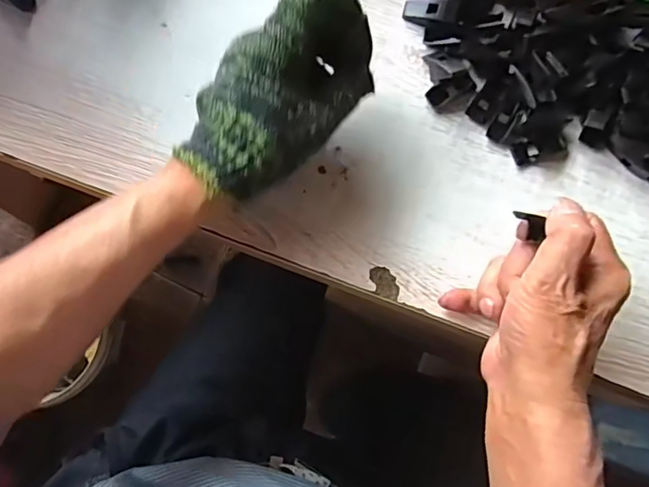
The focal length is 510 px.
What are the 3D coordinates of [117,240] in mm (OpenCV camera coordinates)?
(-130, -2, 300)

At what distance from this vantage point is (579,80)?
417 mm

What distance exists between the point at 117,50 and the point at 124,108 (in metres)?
0.049

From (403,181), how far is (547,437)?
20.0 centimetres

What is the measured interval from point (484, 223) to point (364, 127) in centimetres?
11.7

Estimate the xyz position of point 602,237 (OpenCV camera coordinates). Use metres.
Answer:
(0.165, -0.003, 0.338)

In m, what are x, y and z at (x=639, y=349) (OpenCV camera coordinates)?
(0.222, 0.077, 0.400)

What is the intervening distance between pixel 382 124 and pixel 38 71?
276mm

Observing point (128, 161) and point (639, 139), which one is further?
point (639, 139)

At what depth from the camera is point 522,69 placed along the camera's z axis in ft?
1.387

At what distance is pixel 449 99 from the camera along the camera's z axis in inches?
16.63

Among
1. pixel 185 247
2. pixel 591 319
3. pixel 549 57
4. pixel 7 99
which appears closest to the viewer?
pixel 591 319

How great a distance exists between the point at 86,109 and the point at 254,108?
0.167 metres

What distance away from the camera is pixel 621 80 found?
42.9cm

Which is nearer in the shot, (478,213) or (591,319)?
(591,319)

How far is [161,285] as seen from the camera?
107.2cm

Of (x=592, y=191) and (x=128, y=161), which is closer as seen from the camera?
(x=128, y=161)

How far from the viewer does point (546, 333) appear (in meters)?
0.307

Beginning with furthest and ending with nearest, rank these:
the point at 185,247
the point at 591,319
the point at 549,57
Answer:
the point at 185,247
the point at 549,57
the point at 591,319

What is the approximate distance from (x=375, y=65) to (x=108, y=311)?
0.922 feet

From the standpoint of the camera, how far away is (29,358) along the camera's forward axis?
0.284 metres

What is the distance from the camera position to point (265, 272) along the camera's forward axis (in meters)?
0.616

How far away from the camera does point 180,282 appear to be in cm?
108.7
